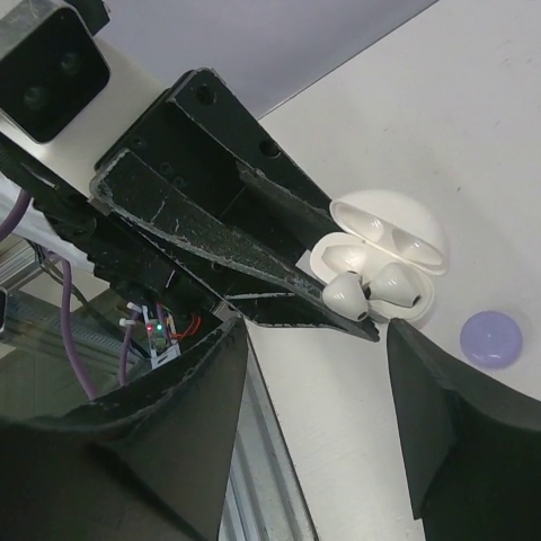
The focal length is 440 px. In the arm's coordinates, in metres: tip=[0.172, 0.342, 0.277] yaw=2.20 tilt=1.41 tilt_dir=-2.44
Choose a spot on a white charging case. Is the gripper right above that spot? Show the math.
White charging case: pixel (389, 228)
Where the gripper would land: (442, 438)
Error right in the picture ≈ 0.029 m, after correcting for the viewing angle (in raw pixels, the point is left of the landing spot)
Error up in the picture ≈ 0.027 m
Picture right, in the arm's axes = (cos(yaw), sin(yaw)) = (cos(2.20), sin(2.20)) = (-0.589, 0.808)
Picture up, in the arm's axes = (-sin(yaw), cos(yaw)) = (-0.808, -0.589)
Move = error right × picture right + error up × picture up = 0.029 × (-0.589, 0.808) + 0.027 × (-0.808, -0.589) = (-0.039, 0.008) m
Target = tip + move = (0.172, 0.342) + (-0.039, 0.008) = (0.133, 0.350) m
Distance to move = √((-0.039)² + 0.008²) = 0.040 m
Lined up (within 0.02 m)? 0.040 ≥ 0.02, so no
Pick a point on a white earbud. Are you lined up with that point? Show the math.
White earbud: pixel (344, 295)
Where the gripper would land: (442, 438)
Error right in the picture ≈ 0.010 m, after correcting for the viewing angle (in raw pixels, the point is left of the landing spot)
Error up in the picture ≈ 0.010 m
Picture right, in the arm's axes = (cos(yaw), sin(yaw)) = (cos(2.20), sin(2.20)) = (-0.589, 0.808)
Picture up, in the arm's axes = (-sin(yaw), cos(yaw)) = (-0.808, -0.589)
Move = error right × picture right + error up × picture up = 0.010 × (-0.589, 0.808) + 0.010 × (-0.808, -0.589) = (-0.014, 0.002) m
Target = tip + move = (0.172, 0.342) + (-0.014, 0.002) = (0.158, 0.344) m
Distance to move = √((-0.014)² + 0.002²) = 0.014 m
Lined up (within 0.02 m)? 0.014 < 0.02, so yes
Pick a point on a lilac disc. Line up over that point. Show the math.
Lilac disc: pixel (491, 338)
Where the gripper would land: (442, 438)
Error right in the picture ≈ 0.053 m
Error up in the picture ≈ 0.073 m
Picture right, in the arm's axes = (cos(yaw), sin(yaw)) = (cos(2.20), sin(2.20)) = (-0.589, 0.808)
Picture up, in the arm's axes = (-sin(yaw), cos(yaw)) = (-0.808, -0.589)
Move = error right × picture right + error up × picture up = 0.053 × (-0.589, 0.808) + 0.073 × (-0.808, -0.589) = (-0.090, 0.000) m
Target = tip + move = (0.172, 0.342) + (-0.090, 0.000) = (0.082, 0.342) m
Distance to move = √((-0.090)² + 0.000²) = 0.090 m
Already lined up (within 0.02 m)? 0.090 ≥ 0.02, so no
